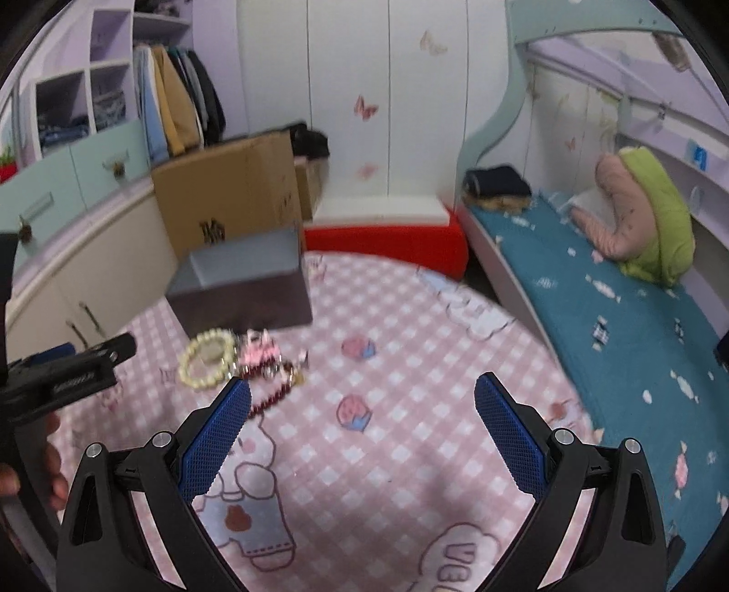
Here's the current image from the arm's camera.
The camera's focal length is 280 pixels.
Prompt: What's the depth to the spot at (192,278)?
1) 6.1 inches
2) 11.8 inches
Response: 2)

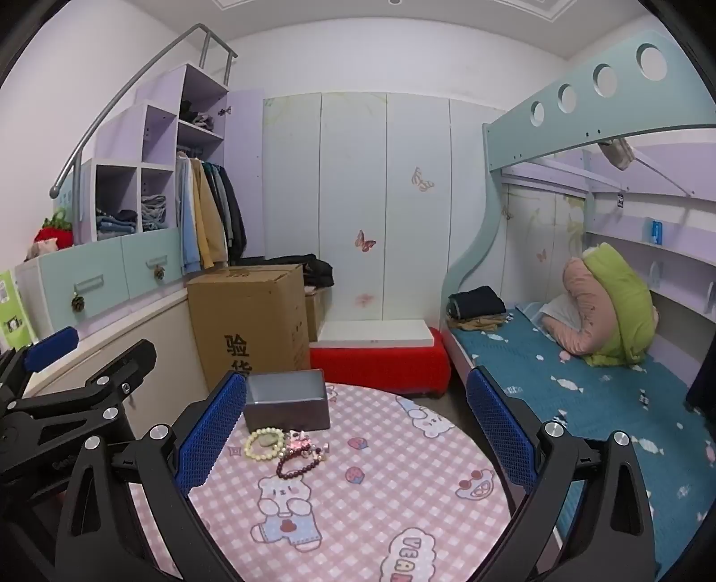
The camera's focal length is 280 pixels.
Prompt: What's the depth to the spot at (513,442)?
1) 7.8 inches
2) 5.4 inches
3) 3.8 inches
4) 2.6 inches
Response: 4)

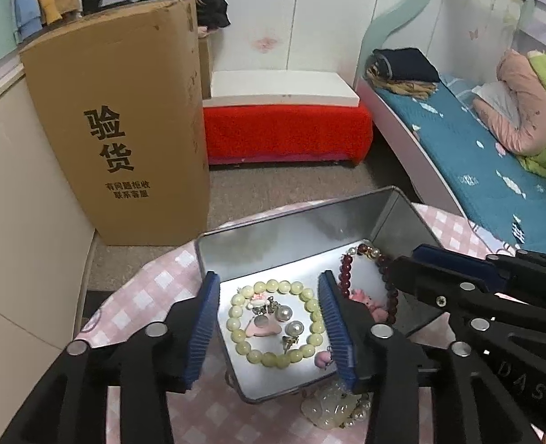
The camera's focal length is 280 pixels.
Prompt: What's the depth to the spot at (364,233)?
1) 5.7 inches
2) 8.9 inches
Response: 2)

